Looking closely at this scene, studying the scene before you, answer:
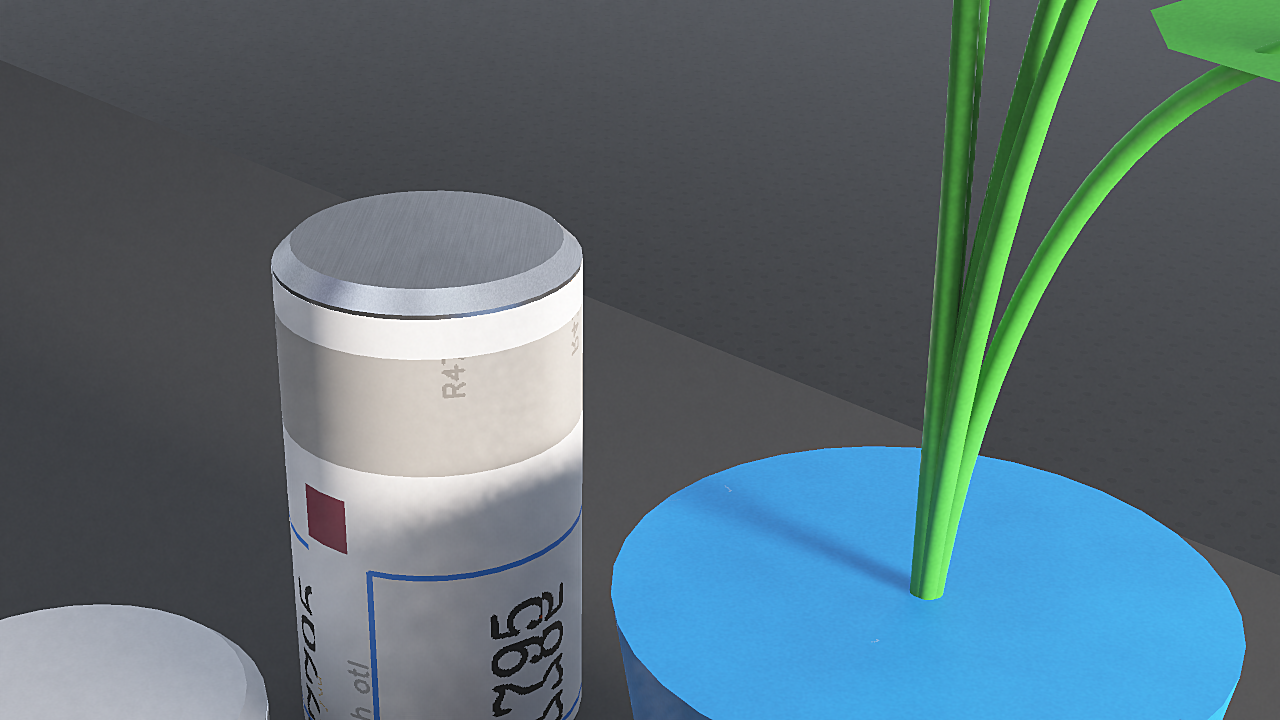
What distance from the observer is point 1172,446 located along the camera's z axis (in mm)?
2441

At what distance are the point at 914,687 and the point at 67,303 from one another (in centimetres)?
45.5

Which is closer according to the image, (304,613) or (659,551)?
(659,551)

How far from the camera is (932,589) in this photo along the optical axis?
12.30 inches

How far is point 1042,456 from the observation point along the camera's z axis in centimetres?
240.9

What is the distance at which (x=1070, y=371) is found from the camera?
264.9cm

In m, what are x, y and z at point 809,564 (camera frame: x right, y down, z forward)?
(0.030, 0.036, 0.323)

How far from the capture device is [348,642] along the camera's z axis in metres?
0.40

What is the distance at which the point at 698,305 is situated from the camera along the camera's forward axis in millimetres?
2845

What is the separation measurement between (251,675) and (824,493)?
0.446ft

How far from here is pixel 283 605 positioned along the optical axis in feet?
1.59

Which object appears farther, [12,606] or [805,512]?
[12,606]

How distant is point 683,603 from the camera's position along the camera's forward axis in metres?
0.31

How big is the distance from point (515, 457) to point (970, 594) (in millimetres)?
110

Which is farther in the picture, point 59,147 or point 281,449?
point 59,147

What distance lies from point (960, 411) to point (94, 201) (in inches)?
21.49

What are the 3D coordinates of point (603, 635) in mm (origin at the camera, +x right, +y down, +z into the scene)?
(-9, 71, 475)
